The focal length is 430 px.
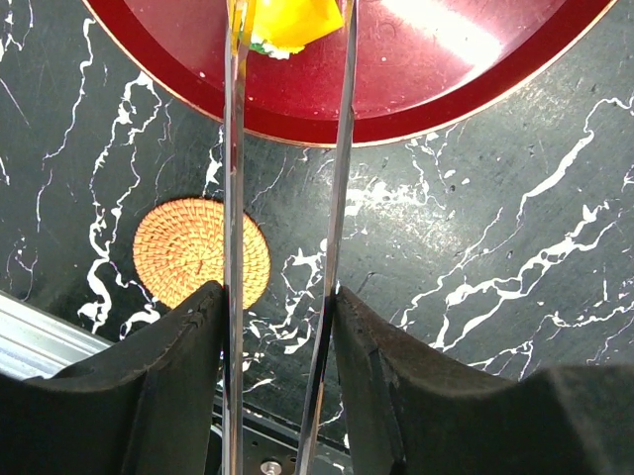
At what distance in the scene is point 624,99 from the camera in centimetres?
25.2

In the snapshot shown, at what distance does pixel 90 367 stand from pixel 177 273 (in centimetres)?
24.2

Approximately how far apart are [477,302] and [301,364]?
0.472 feet

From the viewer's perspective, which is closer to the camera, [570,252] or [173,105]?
[173,105]

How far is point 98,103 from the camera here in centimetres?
26.0

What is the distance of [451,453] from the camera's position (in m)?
0.054

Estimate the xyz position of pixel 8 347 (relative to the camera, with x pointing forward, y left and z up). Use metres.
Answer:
(0.358, 0.276, -0.099)

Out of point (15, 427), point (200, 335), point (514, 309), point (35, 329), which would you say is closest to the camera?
point (15, 427)

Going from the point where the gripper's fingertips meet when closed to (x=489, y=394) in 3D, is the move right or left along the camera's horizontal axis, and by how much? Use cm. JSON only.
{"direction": "right", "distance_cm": 3.2}

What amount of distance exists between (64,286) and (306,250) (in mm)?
196

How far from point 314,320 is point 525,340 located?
15.8cm

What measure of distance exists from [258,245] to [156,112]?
0.109 m

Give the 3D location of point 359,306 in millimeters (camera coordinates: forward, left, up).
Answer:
(120, -11, -19)

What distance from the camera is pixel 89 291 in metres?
0.325

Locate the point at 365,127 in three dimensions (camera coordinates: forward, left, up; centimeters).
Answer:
(24.9, -2.7, 6.3)

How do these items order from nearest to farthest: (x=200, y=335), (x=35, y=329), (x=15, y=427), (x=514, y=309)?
1. (x=15, y=427)
2. (x=200, y=335)
3. (x=514, y=309)
4. (x=35, y=329)

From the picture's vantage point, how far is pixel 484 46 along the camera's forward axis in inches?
9.30

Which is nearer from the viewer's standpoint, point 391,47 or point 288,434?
point 391,47

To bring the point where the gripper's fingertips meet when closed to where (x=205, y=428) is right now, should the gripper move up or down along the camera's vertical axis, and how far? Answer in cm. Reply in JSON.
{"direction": "down", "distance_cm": 3.2}

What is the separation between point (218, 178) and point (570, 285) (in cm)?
25.1

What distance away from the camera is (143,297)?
1.067 feet

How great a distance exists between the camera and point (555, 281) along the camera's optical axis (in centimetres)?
30.6

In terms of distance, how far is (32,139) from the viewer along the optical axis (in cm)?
27.1

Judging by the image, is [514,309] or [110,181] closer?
[110,181]

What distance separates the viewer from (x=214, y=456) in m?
0.344

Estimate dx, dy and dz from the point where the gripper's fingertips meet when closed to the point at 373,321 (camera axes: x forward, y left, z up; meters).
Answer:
(-0.041, -0.028, -0.002)

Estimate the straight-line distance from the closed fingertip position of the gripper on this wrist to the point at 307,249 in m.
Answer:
0.153
